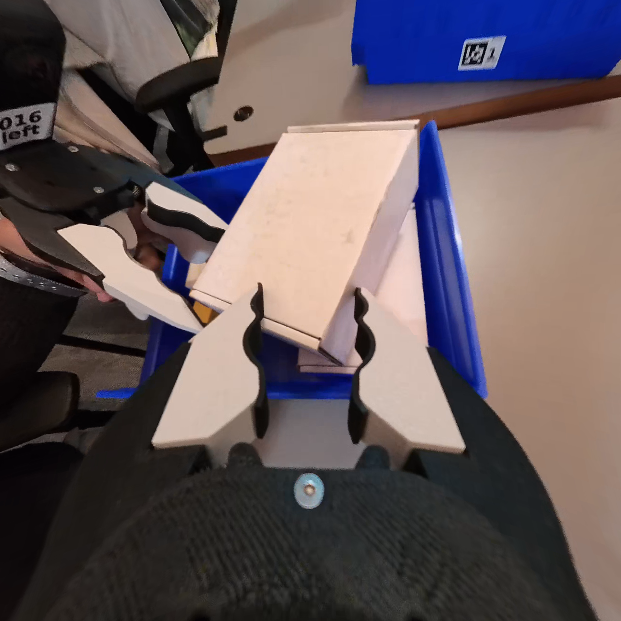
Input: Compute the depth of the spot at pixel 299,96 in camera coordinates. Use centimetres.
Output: 40.0 centimetres.
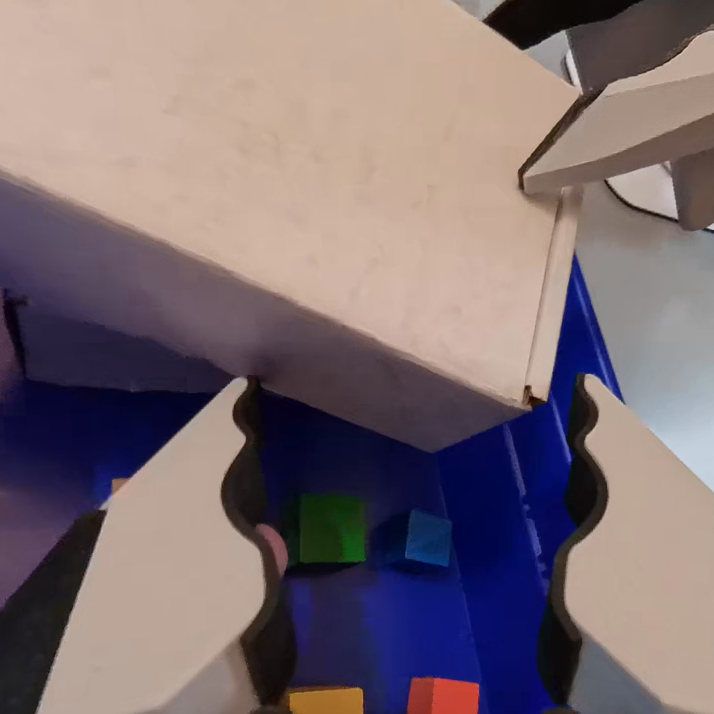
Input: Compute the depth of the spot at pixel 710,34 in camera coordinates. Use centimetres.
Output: 13.1 centimetres.
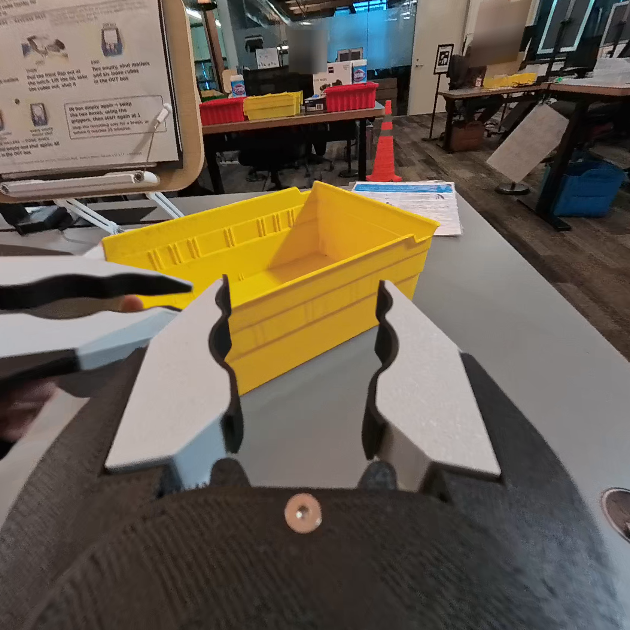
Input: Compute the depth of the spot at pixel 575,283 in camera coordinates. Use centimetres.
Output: 154.5 centimetres.
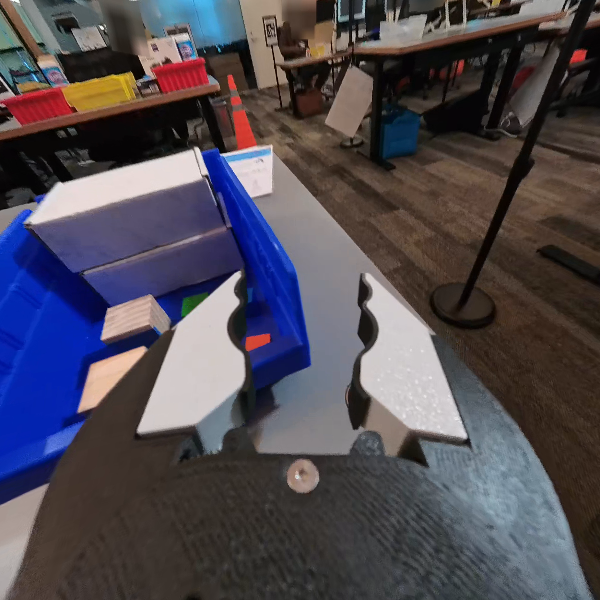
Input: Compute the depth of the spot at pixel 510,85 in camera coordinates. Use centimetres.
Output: 218.0 centimetres.
